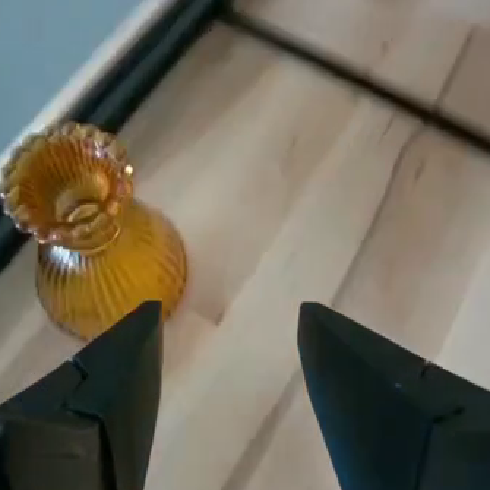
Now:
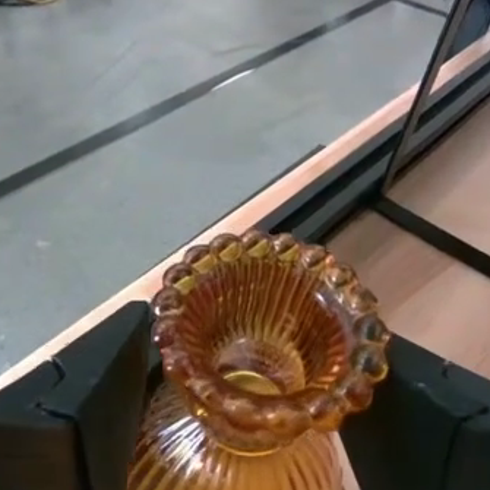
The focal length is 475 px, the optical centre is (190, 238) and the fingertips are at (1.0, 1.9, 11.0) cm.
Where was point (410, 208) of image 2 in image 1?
[251, 12]
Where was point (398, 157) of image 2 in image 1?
out of view
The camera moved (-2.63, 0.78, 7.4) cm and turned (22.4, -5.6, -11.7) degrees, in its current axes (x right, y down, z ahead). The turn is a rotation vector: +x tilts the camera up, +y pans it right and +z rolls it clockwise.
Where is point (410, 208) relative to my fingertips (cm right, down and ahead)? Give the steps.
In image 1: (251, 12)
Lens distortion: small
Without the rotation = (251, 12) rotated by (-22.4, 5.6, 11.7) degrees = (315, 229)
Parallax in x = 315 - 410 = -95 px
Pixels from centre = 315 - 190 = 125 px
Depth = (focal length · move right - pixels from centre · move ahead) / parallax = (475 · (-2.63) - 125 · 7.4) / (-95) = (-1249.25 - 925) / (-95) = -2174.25 / (-95) = 22.9 cm
Right of the camera = (x - centre x) · depth / focal length = (410 - 190) · 22.9 / 475 = 10.6 cm
Down from the camera = (y - centre y) · depth / focal length = (208 - 238) · 22.9 / 475 = -1.4 cm
Offset = (right, down, depth) - fingertips = (10.6, -1.4, 22.9) - (1.0, 1.9, 11.0) = (9.6, -3.3, 11.9) cm
Would the fingertips close on that exact spot? no
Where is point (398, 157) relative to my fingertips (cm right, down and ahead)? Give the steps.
In image 1: out of view, so can't triangulate
Depth ≈ 21.4 cm
Right of the camera = (x - centre x) · depth / focal length = (398 - 190) · 21.4 / 475 = 9.4 cm
Down from the camera = (y - centre y) · depth / focal length = (157 - 238) · 21.4 / 475 = -3.6 cm
Offset = (right, down, depth) - fingertips = (9.4, -3.6, 21.4) - (1.0, 1.9, 11.0) = (8.4, -5.5, 10.4) cm
Would the fingertips close on that exact spot? no
